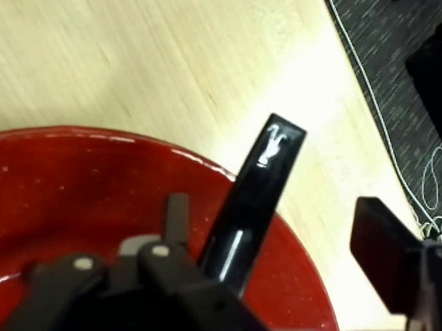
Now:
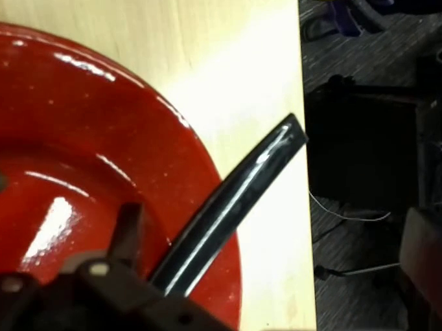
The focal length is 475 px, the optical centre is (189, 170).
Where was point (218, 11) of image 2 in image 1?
[226, 34]
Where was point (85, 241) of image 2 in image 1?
hidden
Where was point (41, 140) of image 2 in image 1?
[67, 224]
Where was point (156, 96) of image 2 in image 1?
[170, 149]
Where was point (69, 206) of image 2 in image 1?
hidden
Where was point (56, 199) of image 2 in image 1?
hidden
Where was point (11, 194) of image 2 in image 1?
hidden
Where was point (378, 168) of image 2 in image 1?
out of view
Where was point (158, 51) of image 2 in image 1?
[171, 96]
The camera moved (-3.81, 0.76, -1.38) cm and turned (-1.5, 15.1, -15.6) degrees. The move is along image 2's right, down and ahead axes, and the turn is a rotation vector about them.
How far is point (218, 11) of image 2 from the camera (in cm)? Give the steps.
Same point in image 1: (226, 34)
Lens distortion: small
Corrected for the turn = (226, 34) rotated by (1.5, -15.1, 15.6) degrees = (139, 18)
Parallax in x = 139 - 218 = -79 px
Pixels from centre = 139 - 189 = -50 px
Depth = (focal length * move right - pixels from centre * move ahead) / parallax = (475 * (-3.81) - (-50) * (-1.38)) / (-79) = (-1809.75 - 69) / (-79) = -1878.75 / (-79) = 23.8 cm
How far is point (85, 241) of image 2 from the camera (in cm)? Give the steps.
Same point in image 1: hidden, so can't triangulate
Depth ~ 20.3 cm
